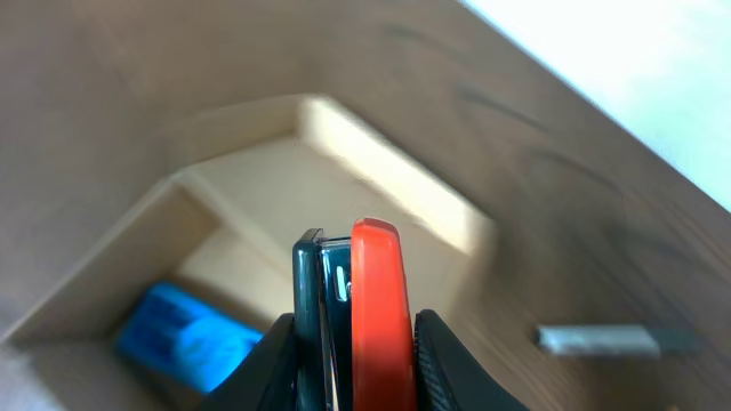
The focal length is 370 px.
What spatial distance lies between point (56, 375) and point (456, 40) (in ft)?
1.50

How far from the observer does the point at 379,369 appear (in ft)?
0.24

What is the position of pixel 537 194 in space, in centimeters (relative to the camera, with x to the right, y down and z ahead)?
(17.1, -0.9, 36.2)

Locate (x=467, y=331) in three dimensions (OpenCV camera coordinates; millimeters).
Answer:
(91, 110, 317)

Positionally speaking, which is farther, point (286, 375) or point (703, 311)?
point (703, 311)

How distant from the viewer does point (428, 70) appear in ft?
1.31

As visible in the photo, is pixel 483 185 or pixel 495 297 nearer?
pixel 495 297

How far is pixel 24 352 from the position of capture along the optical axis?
8.94 inches

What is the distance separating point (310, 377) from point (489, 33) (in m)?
0.44

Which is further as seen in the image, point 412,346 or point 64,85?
point 64,85

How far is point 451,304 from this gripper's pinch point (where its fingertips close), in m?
0.25

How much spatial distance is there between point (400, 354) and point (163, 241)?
25.4 centimetres

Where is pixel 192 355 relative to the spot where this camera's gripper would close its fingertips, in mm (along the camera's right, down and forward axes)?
(-128, 80, 184)

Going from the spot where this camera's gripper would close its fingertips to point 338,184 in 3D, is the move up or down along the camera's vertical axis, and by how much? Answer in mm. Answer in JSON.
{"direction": "up", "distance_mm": 53}

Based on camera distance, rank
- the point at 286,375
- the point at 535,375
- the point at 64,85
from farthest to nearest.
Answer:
the point at 64,85, the point at 535,375, the point at 286,375

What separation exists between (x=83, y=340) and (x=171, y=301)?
0.06 m

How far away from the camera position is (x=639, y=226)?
1.169 feet

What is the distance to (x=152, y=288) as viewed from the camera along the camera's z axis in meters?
0.30

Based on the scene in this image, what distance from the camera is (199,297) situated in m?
0.32

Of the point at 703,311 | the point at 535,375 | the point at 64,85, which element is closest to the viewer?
the point at 535,375

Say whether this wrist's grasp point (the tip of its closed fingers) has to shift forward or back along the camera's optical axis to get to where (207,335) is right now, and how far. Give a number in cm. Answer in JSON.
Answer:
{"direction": "forward", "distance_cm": 18.8}

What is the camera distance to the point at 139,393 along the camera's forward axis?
10.92 inches

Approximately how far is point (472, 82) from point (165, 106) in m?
0.32

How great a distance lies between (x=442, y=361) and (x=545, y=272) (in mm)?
310

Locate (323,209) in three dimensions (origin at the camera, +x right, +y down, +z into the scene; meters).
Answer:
(-0.036, 0.005, 0.345)

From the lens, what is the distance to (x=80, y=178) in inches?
13.51

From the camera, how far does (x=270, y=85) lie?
0.38 metres
